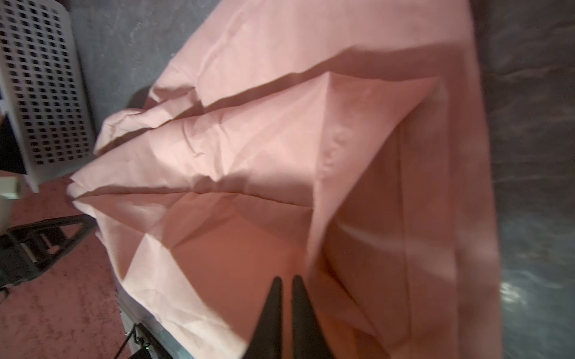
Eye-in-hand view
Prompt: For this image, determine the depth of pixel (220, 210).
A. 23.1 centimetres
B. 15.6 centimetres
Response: B. 15.6 centimetres

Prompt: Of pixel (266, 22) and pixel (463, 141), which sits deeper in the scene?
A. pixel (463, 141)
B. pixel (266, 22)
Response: B. pixel (266, 22)

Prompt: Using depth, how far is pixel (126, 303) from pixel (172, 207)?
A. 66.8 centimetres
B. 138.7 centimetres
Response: A. 66.8 centimetres

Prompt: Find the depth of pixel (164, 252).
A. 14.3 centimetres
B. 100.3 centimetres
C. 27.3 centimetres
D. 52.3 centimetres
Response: A. 14.3 centimetres

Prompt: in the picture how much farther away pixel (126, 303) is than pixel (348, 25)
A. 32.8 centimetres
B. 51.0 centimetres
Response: B. 51.0 centimetres

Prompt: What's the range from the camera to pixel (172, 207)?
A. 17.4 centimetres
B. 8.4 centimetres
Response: A. 17.4 centimetres

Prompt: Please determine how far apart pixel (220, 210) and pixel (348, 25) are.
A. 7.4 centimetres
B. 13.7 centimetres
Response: B. 13.7 centimetres

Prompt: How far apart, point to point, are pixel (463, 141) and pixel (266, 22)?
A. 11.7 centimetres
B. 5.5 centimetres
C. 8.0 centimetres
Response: A. 11.7 centimetres

